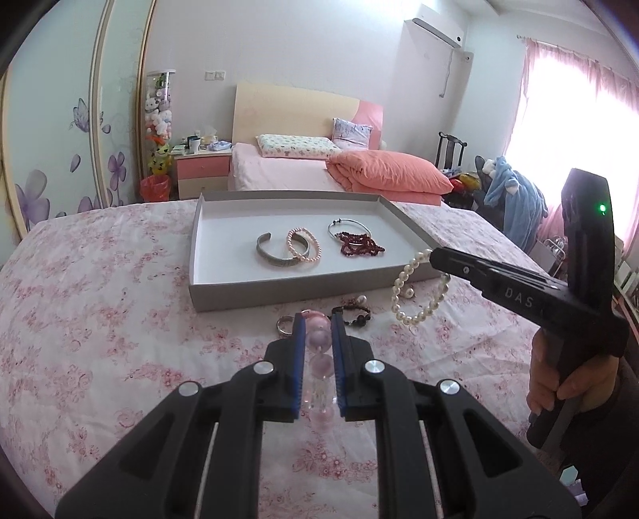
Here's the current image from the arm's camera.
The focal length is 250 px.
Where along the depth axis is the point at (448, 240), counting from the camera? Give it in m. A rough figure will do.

0.43 m.

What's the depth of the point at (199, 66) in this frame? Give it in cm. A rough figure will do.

140 cm.

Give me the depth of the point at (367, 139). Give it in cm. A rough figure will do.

220 cm.

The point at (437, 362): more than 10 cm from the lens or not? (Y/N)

Y.

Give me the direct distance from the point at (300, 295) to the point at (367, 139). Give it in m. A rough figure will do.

2.37 m.

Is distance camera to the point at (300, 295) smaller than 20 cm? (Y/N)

N.

